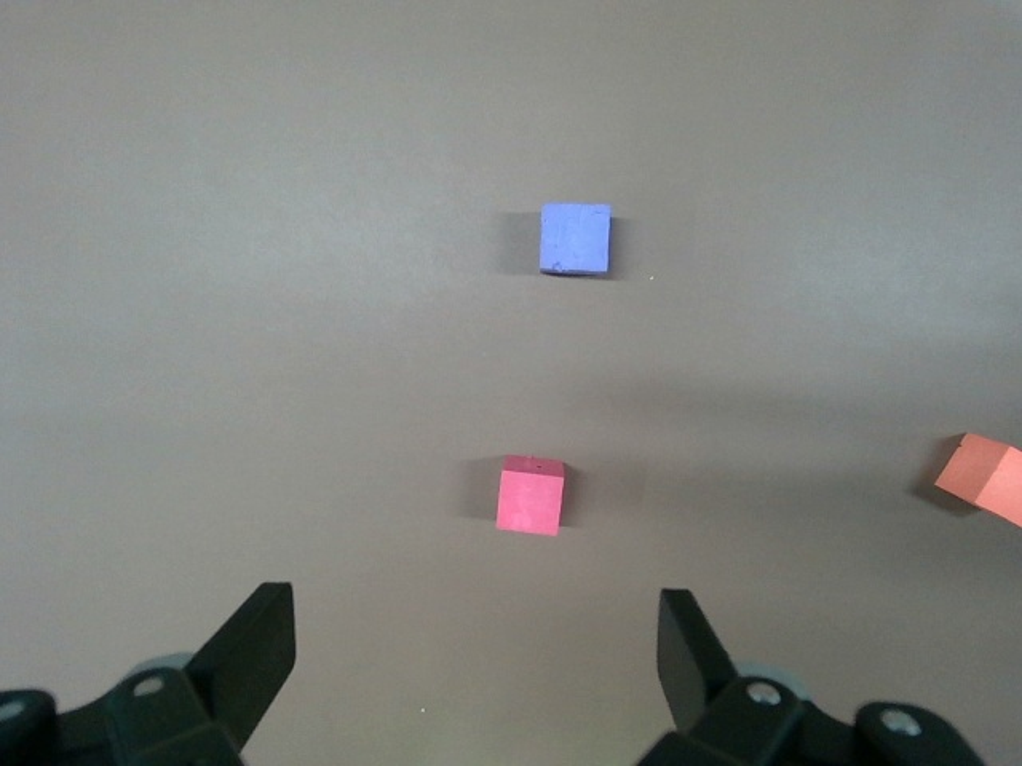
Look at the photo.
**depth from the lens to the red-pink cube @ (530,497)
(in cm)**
59.3 cm

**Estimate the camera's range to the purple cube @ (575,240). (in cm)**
55.3 cm

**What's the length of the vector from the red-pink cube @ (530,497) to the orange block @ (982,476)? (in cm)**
42.9 cm

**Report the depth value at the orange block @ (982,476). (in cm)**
58.1 cm

